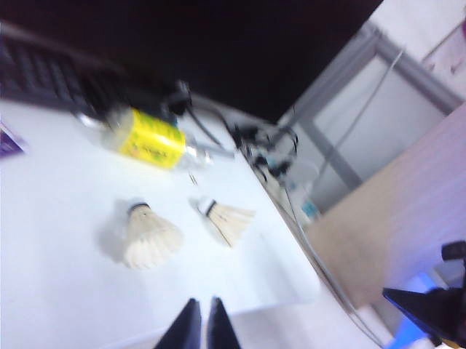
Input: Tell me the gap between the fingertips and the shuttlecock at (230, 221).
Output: 15.5 inches
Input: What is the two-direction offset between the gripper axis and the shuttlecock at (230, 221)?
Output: left: 0.3 inches / down: 8.5 inches
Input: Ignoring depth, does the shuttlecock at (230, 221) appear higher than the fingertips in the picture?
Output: yes
